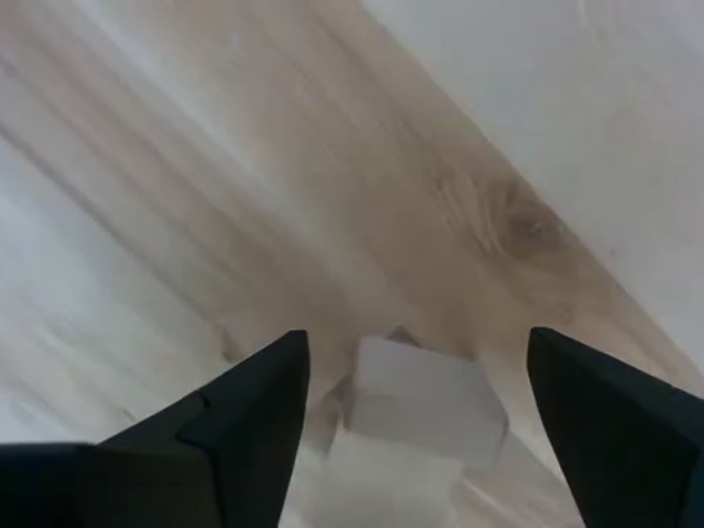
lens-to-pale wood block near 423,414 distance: 4.4 inches
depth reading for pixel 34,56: 4.4 inches
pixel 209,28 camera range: 4.2 inches
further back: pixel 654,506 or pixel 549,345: pixel 549,345
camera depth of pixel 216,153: 4.4 inches
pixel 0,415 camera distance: 5.0 inches
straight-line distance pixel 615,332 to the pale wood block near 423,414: 2.0 inches
